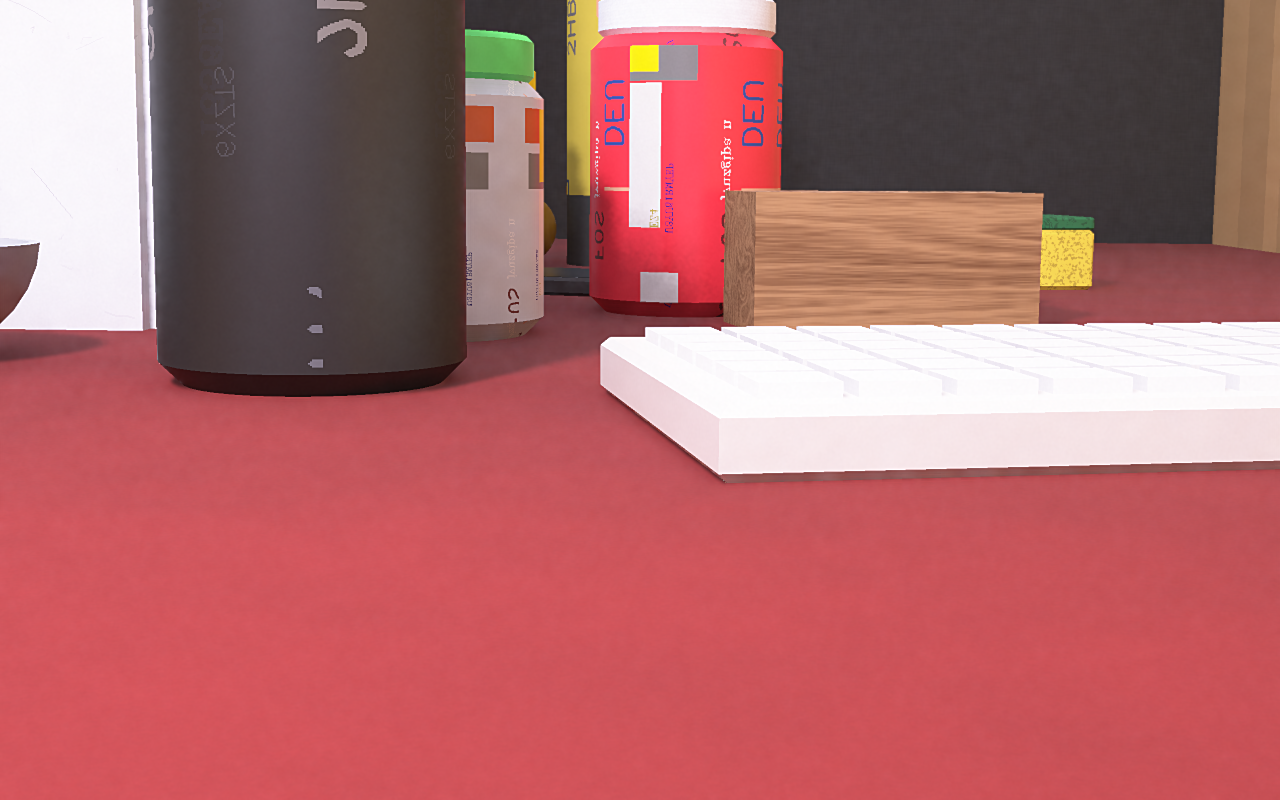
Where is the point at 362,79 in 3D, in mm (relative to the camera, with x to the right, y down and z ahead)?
(-65, -75, 412)

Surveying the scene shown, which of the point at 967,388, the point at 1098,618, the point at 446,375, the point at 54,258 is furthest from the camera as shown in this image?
the point at 54,258

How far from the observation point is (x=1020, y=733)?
6.87 inches

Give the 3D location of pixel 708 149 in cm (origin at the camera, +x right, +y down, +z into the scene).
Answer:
(2.5, -9.2, 64.4)

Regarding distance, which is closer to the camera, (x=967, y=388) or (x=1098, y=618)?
(x=1098, y=618)

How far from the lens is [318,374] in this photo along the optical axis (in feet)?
1.369

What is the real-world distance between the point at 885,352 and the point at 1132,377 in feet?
0.192

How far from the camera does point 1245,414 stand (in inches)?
12.86

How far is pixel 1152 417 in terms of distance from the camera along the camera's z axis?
1.060 feet

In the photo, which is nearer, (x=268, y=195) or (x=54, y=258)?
(x=268, y=195)

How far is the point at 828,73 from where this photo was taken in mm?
1356

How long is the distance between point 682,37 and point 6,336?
0.258m

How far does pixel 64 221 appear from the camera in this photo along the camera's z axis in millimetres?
585

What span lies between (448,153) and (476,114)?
0.372 feet

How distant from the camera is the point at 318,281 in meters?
0.415

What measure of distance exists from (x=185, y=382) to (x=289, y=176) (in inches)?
2.46

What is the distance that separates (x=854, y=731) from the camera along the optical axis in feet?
0.573
